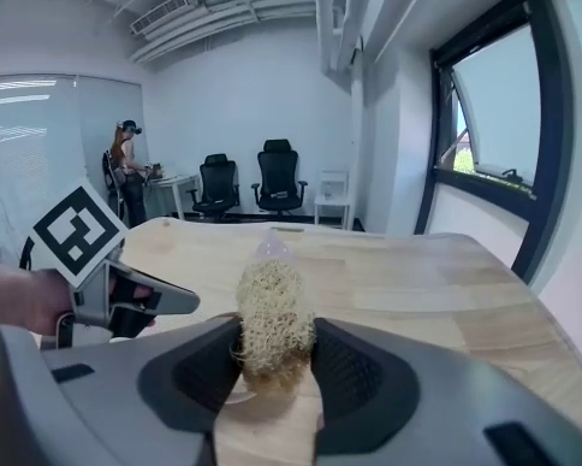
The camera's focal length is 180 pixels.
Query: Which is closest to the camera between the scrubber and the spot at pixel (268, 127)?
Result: scrubber
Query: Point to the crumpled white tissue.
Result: Crumpled white tissue not visible
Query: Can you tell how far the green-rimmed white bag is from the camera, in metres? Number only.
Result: Not in the image
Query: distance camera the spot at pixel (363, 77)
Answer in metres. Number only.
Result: 1.53
